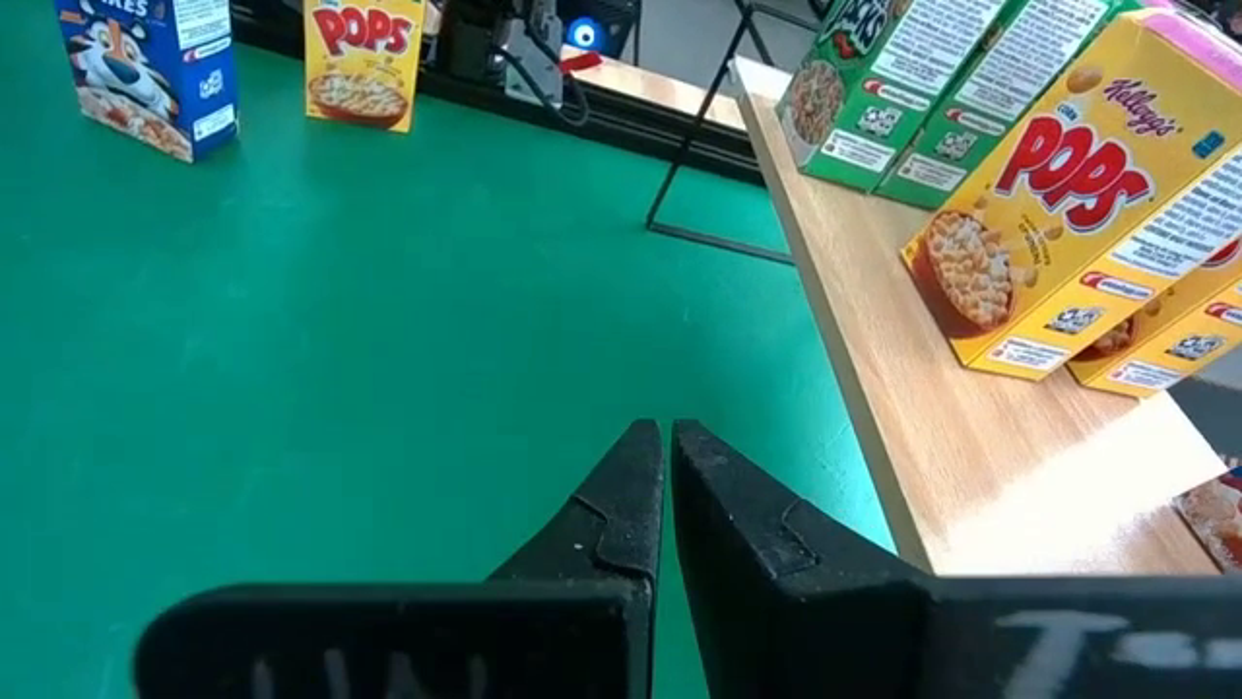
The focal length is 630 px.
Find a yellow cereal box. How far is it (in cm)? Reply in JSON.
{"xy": [363, 32], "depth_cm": 41.7}
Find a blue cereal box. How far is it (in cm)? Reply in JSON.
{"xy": [148, 47], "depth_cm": 33.8}
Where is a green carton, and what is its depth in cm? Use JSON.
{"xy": [895, 45], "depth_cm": 27.8}
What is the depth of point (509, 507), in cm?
31.2
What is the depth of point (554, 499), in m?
0.32
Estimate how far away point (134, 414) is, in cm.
27.9
